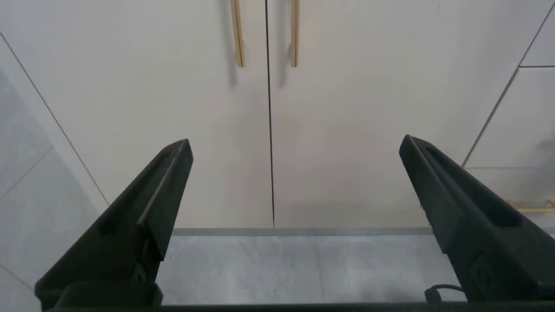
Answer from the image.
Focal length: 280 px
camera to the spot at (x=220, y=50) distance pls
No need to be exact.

0.42 metres

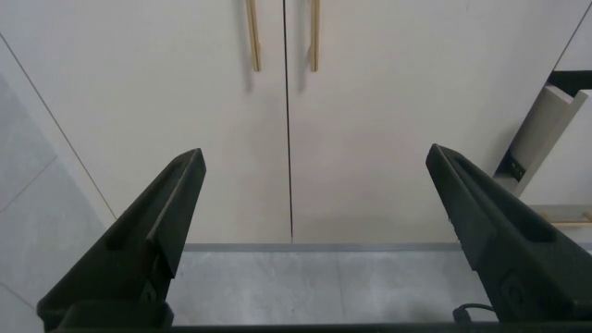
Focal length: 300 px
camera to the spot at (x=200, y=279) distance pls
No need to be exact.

0.78 metres

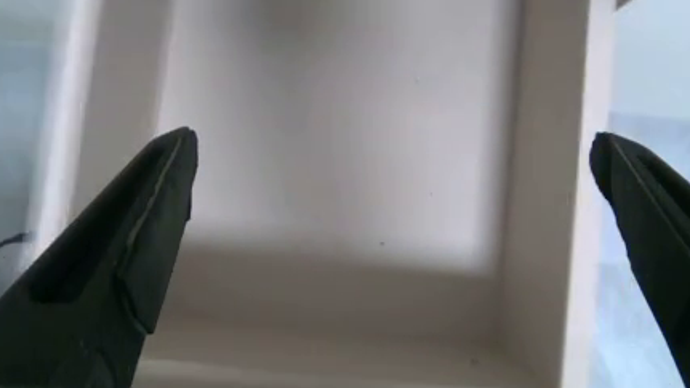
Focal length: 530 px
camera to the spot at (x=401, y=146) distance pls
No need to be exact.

0.49 metres

